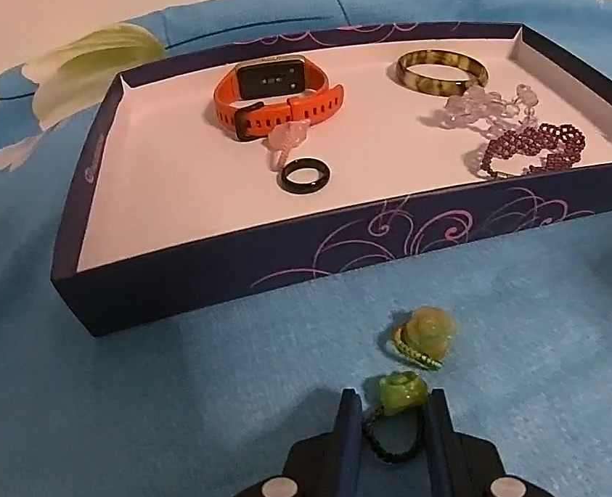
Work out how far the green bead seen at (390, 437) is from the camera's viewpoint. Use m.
0.117

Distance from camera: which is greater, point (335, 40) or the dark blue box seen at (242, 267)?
point (335, 40)

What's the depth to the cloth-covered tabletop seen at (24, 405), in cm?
13.4

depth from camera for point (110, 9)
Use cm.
30.7

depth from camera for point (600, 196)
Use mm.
164

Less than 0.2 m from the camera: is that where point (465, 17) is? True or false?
False

